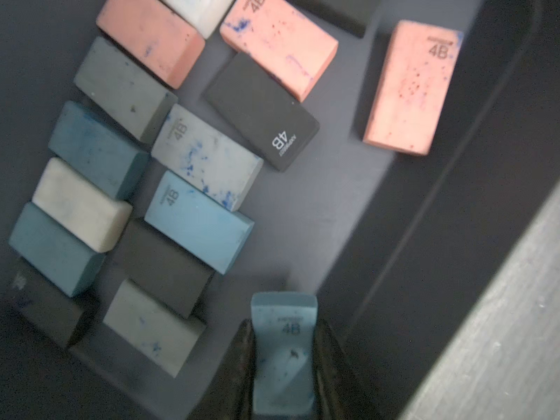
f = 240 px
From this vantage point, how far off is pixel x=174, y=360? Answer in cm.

About 11.6 cm

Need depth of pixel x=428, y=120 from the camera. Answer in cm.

About 9.2 cm

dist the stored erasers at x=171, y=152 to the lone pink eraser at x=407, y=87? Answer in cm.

About 10.1 cm

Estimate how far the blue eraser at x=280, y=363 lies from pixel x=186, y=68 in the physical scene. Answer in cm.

About 12.1 cm

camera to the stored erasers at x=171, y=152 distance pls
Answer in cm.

About 10.2 cm

